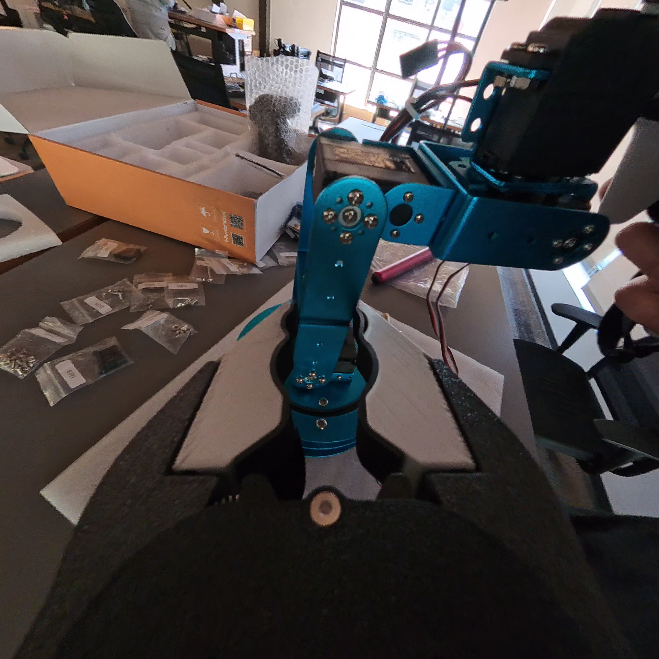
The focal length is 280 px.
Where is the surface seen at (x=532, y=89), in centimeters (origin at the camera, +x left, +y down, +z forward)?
(-5.9, -7.0, 8.0)

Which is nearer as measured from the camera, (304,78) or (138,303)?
(138,303)

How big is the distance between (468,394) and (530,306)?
2.865m

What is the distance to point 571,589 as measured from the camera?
4.5cm

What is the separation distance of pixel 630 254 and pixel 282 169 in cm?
43.7

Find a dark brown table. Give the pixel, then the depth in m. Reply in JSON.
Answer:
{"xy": [231, 310], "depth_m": 0.317}

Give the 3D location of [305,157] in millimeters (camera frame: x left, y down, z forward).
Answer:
(46, -329, 529)

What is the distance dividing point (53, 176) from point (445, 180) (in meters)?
0.500

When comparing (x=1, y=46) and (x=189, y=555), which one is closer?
(x=189, y=555)

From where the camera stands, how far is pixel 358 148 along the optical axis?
106 mm

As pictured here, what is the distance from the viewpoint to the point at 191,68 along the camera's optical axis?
177.4 cm

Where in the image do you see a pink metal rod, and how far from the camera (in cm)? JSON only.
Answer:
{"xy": [401, 265], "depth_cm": 41.4}

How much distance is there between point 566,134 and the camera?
3.32 inches

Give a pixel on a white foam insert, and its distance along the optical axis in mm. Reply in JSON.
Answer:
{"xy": [159, 136], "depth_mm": 473}

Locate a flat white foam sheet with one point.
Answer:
(149,413)

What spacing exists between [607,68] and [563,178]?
2.9 centimetres

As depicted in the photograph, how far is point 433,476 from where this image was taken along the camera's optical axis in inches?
2.43

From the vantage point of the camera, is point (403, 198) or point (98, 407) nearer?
point (403, 198)

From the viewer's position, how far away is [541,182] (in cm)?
9.4

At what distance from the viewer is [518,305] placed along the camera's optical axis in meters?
2.350

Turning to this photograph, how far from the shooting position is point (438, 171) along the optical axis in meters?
0.104
